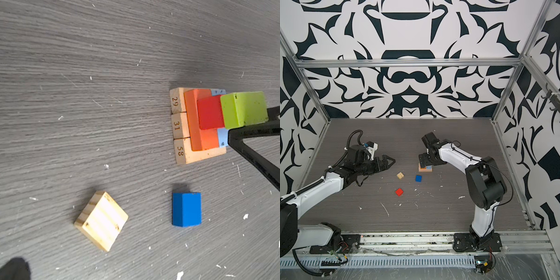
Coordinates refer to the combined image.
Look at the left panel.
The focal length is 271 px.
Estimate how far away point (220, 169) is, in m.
0.34
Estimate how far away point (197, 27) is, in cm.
34.5
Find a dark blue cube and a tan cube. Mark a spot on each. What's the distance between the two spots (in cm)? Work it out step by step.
Dark blue cube: at (186, 209), depth ≈ 26.4 cm
Tan cube: at (101, 220), depth ≈ 20.2 cm
Difference across the image ≈ 7.1 cm
Depth difference = 26.4 − 20.2 = 6.2 cm
Distance = √(difference across the image² + depth difference²) = √(7.1² + 6.2²) = 9.4 cm
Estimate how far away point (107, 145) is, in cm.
23.0
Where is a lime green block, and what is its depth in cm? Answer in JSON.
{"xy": [244, 108], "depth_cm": 24.9}
